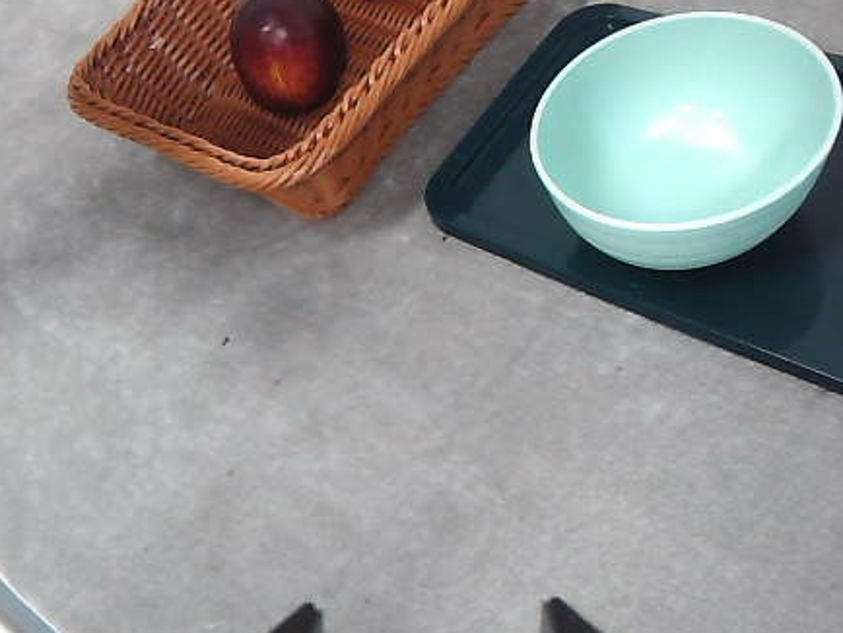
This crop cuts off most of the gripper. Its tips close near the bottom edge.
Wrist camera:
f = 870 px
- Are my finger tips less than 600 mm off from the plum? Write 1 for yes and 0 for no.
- 1
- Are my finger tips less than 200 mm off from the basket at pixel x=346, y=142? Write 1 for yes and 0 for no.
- 0
